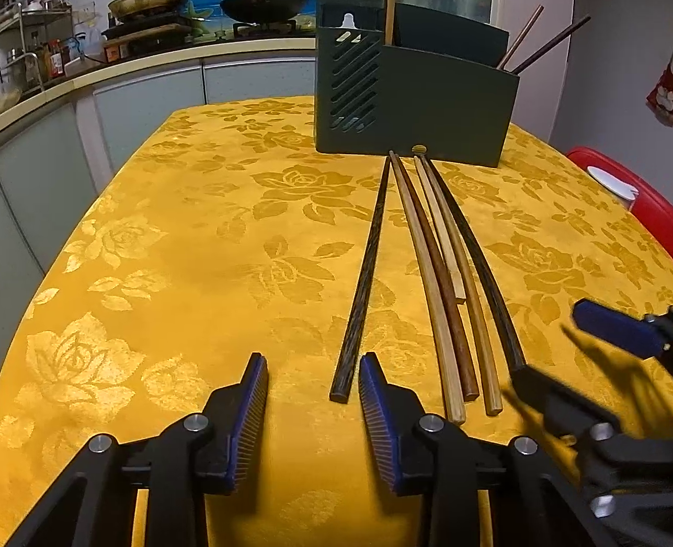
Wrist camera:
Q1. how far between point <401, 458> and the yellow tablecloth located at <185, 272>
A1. 14.9 centimeters.

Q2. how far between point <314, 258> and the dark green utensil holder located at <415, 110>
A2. 19.8 centimeters.

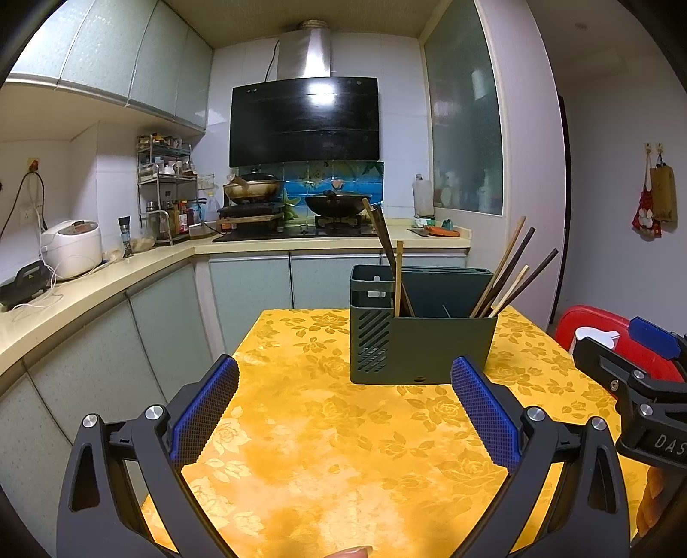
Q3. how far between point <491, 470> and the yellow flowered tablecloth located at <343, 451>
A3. 17.3 centimeters.

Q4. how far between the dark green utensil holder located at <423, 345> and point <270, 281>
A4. 83.6 centimeters.

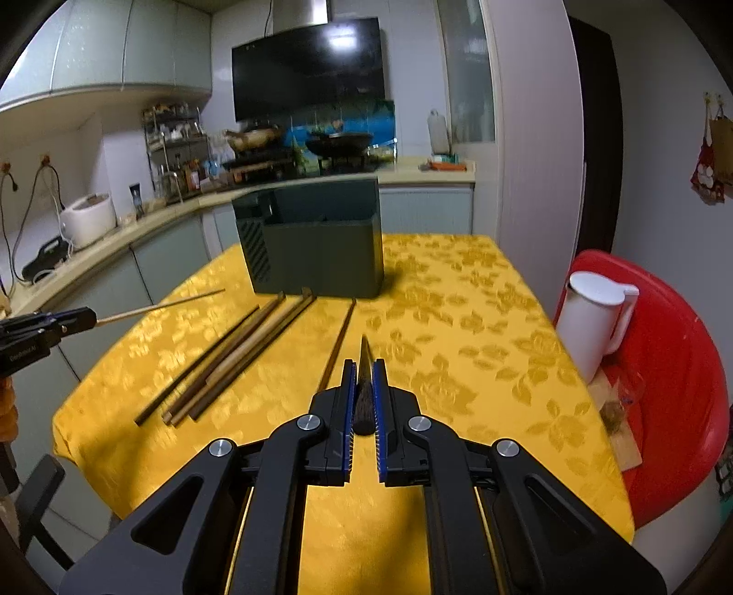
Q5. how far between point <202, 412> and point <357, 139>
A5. 119.3 centimeters.

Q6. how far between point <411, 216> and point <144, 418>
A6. 104.0 centimeters.

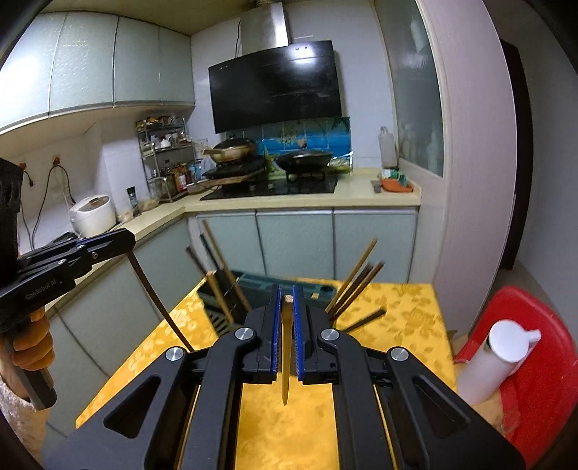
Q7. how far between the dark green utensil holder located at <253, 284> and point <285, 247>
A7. 76.0 centimeters.

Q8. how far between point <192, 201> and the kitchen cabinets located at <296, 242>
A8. 66.3 centimeters.

